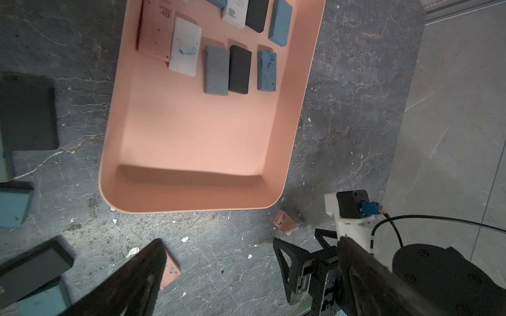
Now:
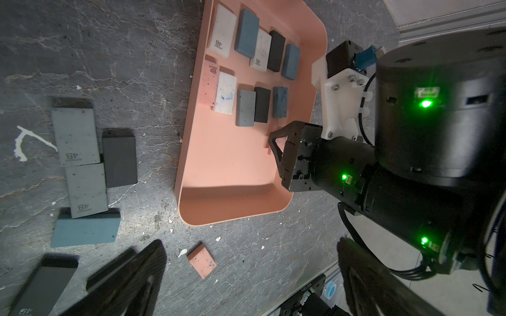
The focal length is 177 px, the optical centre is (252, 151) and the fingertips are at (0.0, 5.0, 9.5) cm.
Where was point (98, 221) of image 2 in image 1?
out of view
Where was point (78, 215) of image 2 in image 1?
out of view
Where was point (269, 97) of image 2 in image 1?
[249, 61]
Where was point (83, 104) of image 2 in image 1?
out of view
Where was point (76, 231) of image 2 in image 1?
out of view
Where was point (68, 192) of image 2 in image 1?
out of view
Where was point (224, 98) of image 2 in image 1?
[184, 53]
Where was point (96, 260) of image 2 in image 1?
[0, 250]
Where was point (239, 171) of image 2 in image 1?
[213, 154]
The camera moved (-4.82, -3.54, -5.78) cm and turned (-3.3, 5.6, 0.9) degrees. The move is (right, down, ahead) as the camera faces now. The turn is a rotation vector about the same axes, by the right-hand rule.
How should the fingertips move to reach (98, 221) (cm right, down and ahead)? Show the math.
Match in image 1: out of view, so can't triangulate
Estimated depth ≈ 16.3 cm
Right of the camera ≈ -14.1 cm
Down from the camera ≈ 6.1 cm
From the fingertips = (right, down, depth) - fingertips = (-14.1, 6.1, 16.3) - (0.0, 5.0, 9.5) = (-14.1, 1.1, 6.8) cm
Between the fingers? no
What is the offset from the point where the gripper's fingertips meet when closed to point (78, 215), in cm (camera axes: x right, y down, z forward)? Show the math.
Match in image 1: out of view, so can't triangulate
Estimated depth ≈ 15.4 cm
Right of the camera ≈ -15.1 cm
Down from the camera ≈ 5.3 cm
From the fingertips = (right, down, depth) - fingertips = (-15.1, 5.3, 15.4) - (0.0, 5.0, 9.5) = (-15.1, 0.3, 5.9) cm
Between the fingers? no
